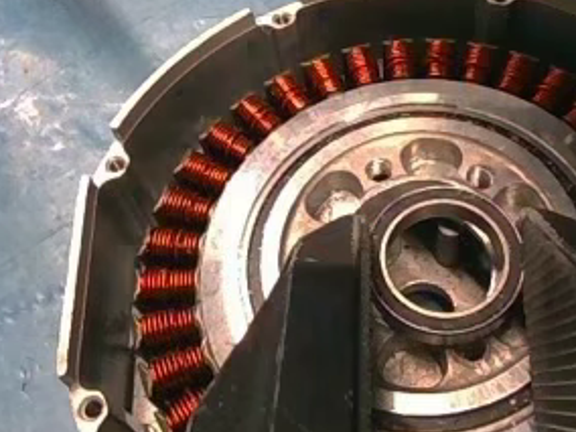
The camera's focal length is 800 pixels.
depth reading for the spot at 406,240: 10.8 centimeters
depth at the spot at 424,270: 10.6 centimeters
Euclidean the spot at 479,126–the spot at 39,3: 10.6 centimeters
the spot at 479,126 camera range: 11.7 centimeters
